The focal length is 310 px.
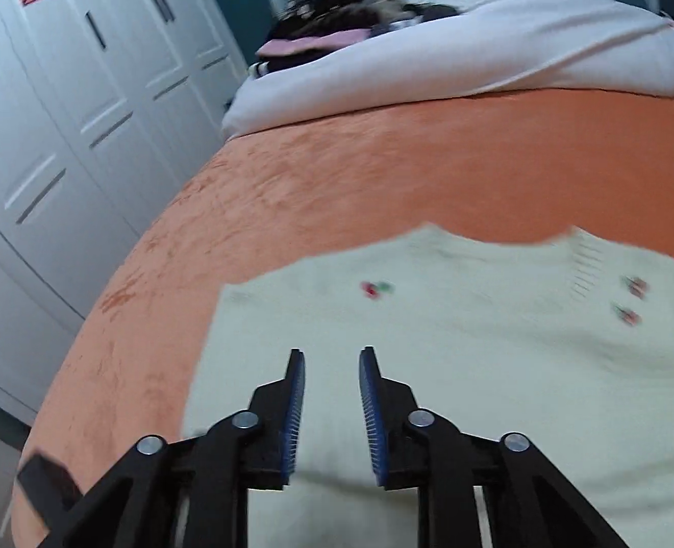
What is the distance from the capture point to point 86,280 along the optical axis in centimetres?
85.9

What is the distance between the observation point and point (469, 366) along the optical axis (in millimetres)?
195

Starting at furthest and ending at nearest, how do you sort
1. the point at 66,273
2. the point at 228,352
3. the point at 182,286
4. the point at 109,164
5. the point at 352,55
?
the point at 109,164 > the point at 66,273 > the point at 352,55 > the point at 182,286 > the point at 228,352

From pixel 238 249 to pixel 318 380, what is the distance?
228 millimetres

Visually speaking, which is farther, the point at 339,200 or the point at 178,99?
the point at 178,99

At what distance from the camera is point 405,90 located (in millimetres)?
556

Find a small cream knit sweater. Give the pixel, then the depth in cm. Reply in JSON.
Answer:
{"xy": [481, 348], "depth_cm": 20.0}

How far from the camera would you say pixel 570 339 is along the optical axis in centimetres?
17.8

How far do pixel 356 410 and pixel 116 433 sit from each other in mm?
261

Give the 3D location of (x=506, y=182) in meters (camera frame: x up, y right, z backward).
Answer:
(0.108, 0.200, -0.324)

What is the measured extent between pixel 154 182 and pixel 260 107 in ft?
2.457

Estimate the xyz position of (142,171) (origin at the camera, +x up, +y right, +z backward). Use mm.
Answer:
(423, -789, -1067)

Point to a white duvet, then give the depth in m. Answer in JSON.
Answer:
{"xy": [481, 55], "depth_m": 0.472}

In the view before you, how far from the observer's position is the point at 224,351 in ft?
0.884

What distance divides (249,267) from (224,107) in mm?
1518

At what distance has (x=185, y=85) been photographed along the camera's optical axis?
1.208 metres

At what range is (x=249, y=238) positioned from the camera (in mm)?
400

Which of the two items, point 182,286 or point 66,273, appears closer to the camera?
point 182,286

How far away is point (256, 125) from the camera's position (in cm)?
69.8

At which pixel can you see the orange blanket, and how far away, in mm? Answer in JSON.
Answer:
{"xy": [381, 169], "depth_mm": 419}
